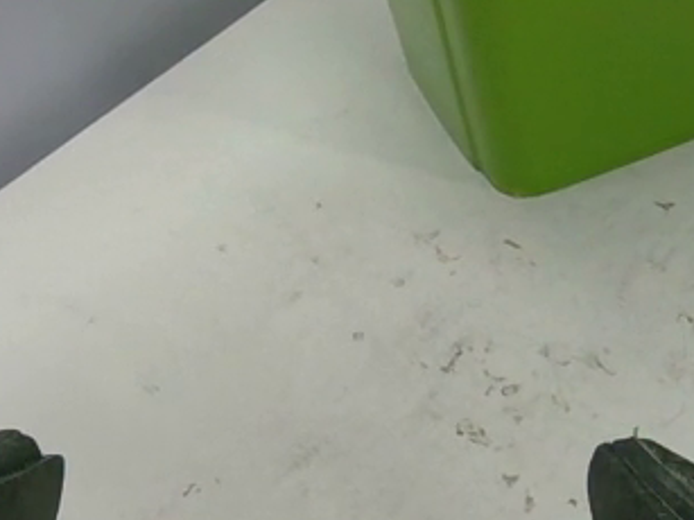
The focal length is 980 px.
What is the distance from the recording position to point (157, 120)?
0.798 m

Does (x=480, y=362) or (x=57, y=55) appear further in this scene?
(x=57, y=55)

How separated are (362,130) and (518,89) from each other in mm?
178

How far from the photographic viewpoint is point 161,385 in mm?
581

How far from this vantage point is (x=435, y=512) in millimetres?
473

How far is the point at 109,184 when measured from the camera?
747 mm

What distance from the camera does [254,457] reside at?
0.524m

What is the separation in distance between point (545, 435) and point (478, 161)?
8.43 inches

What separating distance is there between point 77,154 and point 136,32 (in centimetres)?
14.2

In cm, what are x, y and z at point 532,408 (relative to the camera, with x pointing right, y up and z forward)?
(9.5, -7.7, 50.3)

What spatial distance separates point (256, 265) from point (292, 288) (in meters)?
0.036

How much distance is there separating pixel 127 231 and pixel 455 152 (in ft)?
0.776

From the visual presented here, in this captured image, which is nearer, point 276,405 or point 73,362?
point 276,405

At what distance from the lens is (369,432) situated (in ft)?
1.696

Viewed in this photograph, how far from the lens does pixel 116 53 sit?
861 millimetres

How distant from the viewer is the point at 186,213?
697 mm

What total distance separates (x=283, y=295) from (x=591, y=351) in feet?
0.636

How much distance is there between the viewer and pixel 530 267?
1.888 ft

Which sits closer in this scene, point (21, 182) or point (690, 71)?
point (690, 71)

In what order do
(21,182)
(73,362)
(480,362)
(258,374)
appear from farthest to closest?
(21,182) > (73,362) > (258,374) > (480,362)

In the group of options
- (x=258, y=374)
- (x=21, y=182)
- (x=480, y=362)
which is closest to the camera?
(x=480, y=362)

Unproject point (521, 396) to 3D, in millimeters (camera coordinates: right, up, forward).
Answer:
(91, -72, 511)

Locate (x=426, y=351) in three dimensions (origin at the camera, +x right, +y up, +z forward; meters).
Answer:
(0.044, -0.052, 0.550)
